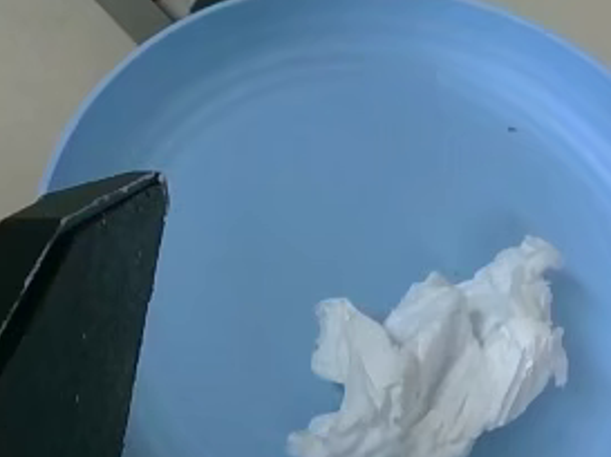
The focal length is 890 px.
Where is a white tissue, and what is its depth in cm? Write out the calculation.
Location: (462, 357)
Edges: (312, 419), (560, 342)
Apparent size = sqrt((560 - 312)^2 + (419 - 342)^2) = 260 px
Real size ≈ 6.0 cm
Depth = focal length * real size / apparent size = 890 * 6.0 / 260 = 20.5 cm
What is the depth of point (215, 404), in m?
0.216
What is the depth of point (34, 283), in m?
0.070
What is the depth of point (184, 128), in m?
0.260
